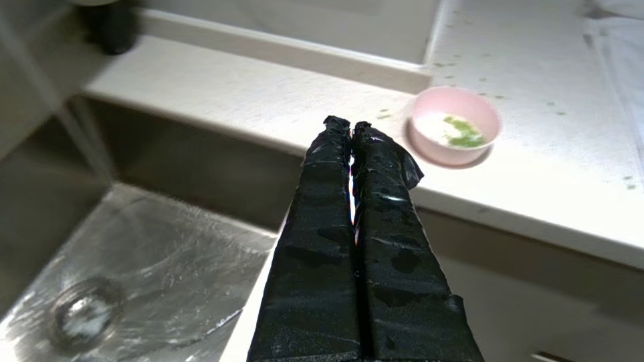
The image puts the sink near <97, 300> at a depth of 660 mm.
The range from the camera to the bowl near <455, 125> is 624 mm.
Between the sink near <97, 300> and the bowl near <455, 125>, the distance is 598 mm.
